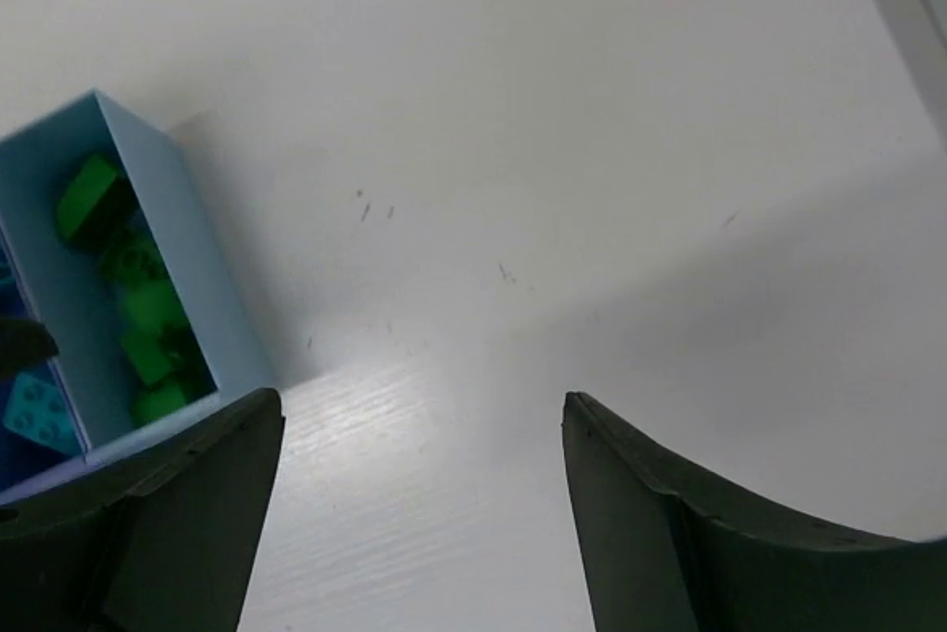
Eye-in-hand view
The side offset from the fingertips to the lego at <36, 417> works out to 212 millimetres left.
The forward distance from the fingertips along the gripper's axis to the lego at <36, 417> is 95 millimetres.
